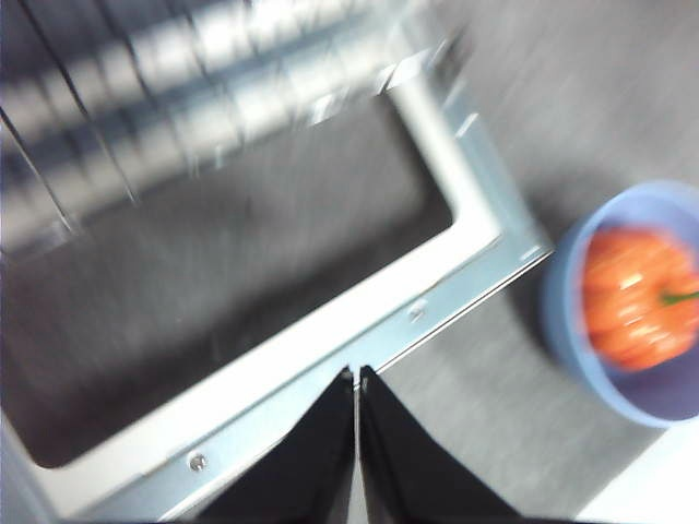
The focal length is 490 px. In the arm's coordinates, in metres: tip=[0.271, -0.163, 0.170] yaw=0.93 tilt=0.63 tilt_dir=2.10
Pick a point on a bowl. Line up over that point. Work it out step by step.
Bowl: at (568, 326)
Going straight down, the gripper lands at: (294, 376)
Error right in the picture ≈ 0.147 m
Error up in the picture ≈ 0.025 m
Picture right, in the arm's axes = (cos(yaw), sin(yaw)) = (cos(0.93), sin(0.93)) = (0.598, 0.802)
Picture up, in the arm's axes = (-sin(yaw), cos(yaw)) = (-0.802, 0.598)
Move = error right × picture right + error up × picture up = 0.147 × (0.598, 0.802) + 0.025 × (-0.802, 0.598) = (0.068, 0.133) m
Goal = tip + move = (0.271, -0.163) + (0.068, 0.133) = (0.339, -0.030) m
Length of the move = √(0.068² + 0.133²) = 0.149 m
Lined up already (within 0.02 m)? 0.149 ≥ 0.02, so no
